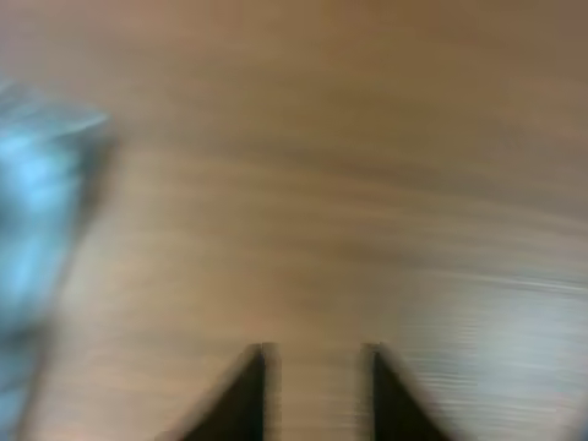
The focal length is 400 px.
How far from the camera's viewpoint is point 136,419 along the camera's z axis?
0.164 metres

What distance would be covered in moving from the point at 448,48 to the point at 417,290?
5.84 inches

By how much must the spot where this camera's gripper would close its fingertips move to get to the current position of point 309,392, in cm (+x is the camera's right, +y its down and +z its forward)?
(0.1, 4.5, 8.6)

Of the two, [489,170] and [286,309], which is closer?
[286,309]

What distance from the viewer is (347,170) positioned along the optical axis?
0.205 m

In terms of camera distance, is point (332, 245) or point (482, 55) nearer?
point (332, 245)

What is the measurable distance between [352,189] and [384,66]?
7.6cm

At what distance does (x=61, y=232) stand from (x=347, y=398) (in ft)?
0.476

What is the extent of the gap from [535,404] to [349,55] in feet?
0.712

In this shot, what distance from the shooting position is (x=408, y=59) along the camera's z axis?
0.227m

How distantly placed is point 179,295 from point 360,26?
17.4 cm

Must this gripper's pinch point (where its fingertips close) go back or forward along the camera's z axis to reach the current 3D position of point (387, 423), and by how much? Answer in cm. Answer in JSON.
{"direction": "back", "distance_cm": 2.2}

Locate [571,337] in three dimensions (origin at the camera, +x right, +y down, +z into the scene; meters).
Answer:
(0.162, 0.068, 0.219)

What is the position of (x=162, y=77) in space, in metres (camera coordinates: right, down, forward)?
(-0.062, -0.067, 0.192)

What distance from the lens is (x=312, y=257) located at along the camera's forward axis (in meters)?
0.193

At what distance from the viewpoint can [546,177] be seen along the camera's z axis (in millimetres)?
235

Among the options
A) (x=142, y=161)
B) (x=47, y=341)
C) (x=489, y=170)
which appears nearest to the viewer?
(x=47, y=341)

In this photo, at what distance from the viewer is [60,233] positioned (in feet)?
0.559

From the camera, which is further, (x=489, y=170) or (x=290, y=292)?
(x=489, y=170)

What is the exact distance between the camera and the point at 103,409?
162 millimetres

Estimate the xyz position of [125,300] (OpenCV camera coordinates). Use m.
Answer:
(-0.070, 0.034, 0.171)

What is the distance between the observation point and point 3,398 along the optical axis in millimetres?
152

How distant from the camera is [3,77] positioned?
0.580 feet

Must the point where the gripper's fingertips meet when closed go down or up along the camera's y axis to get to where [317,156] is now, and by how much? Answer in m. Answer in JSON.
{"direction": "up", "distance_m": 0.067}

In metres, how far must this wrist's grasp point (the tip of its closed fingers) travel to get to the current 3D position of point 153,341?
0.101

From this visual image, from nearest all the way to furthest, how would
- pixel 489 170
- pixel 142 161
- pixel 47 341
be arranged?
1. pixel 47 341
2. pixel 142 161
3. pixel 489 170

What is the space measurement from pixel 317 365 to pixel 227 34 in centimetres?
16.9
